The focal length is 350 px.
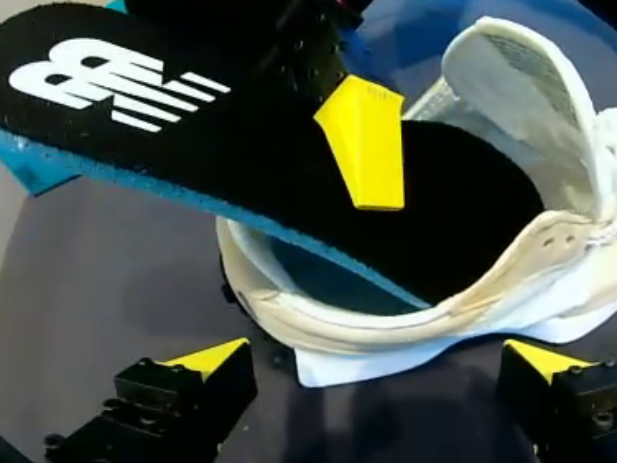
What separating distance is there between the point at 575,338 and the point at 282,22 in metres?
0.226

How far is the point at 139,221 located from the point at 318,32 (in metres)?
0.264

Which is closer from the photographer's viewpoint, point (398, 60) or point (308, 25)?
point (308, 25)

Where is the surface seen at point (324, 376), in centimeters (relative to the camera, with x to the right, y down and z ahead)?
(0.6, 7.8, 17.7)

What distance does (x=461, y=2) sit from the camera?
1.376 feet

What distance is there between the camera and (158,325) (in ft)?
0.795

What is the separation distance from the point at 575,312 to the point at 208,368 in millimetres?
169

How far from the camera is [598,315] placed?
0.464ft

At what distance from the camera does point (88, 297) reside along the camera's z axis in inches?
10.98

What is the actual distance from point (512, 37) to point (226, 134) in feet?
0.303

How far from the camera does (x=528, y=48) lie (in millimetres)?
81

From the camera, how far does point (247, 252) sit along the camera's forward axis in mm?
123

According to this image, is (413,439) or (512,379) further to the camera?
(413,439)

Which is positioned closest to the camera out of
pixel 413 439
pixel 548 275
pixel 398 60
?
pixel 548 275

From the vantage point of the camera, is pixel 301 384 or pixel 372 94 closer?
pixel 372 94

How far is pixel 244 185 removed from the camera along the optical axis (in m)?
0.083

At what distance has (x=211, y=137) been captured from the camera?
8.4cm

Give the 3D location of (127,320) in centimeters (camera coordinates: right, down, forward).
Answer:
(-15.1, 7.2, 25.2)

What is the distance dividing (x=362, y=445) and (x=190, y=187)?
16.5 cm

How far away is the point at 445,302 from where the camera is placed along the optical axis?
0.110 metres

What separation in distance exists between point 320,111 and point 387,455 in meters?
0.172

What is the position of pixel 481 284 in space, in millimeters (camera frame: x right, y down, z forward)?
(58, 19, 107)

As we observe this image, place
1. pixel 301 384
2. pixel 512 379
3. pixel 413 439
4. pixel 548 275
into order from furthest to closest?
pixel 301 384
pixel 413 439
pixel 548 275
pixel 512 379
